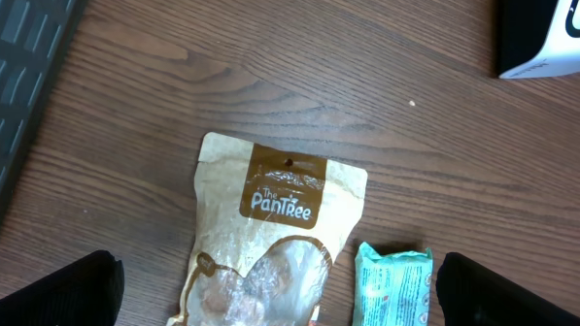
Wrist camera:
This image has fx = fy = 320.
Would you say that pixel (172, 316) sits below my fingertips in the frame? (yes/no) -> Yes.
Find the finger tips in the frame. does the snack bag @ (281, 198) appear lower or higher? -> Higher.
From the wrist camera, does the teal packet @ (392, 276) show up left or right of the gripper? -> Right.
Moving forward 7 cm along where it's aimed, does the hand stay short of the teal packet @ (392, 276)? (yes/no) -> Yes.
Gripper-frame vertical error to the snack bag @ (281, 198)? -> Down by 3.0 in.
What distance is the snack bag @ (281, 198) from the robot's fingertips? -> Roughly 6.9 in.
